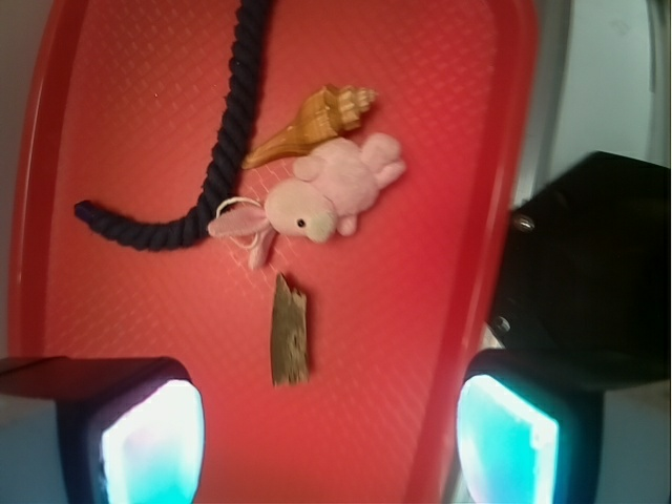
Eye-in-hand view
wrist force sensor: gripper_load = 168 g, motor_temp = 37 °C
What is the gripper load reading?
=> 168 g
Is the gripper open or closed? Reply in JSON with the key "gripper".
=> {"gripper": "open"}
The spot at <254, 312> nearer to the lens than the tan seashell at <315, 122>? Reply YES or NO.
=> NO
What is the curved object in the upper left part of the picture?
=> A dark blue twisted rope
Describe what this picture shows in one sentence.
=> A gripper is held over a red tray with a dark blue rope, a tan spiral seashell, a pink plush bunny and a small piece of wood on it.
